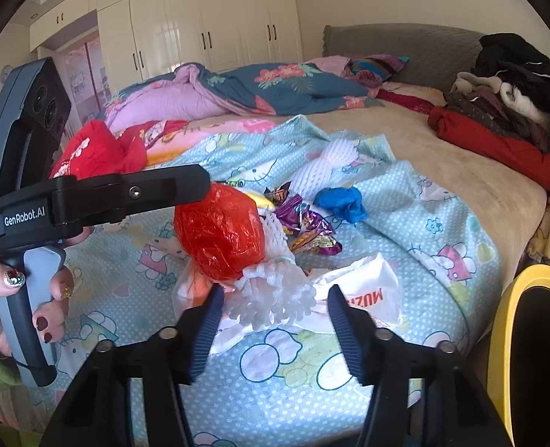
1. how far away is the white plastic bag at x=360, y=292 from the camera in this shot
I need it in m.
0.152 metres
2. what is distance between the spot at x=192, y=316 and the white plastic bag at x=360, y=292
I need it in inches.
4.6 inches
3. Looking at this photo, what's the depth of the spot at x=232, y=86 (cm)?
90.4 centimetres
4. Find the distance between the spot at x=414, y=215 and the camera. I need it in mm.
233 millimetres
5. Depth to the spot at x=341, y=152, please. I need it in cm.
33.6 centimetres
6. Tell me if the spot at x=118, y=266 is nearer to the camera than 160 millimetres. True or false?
false
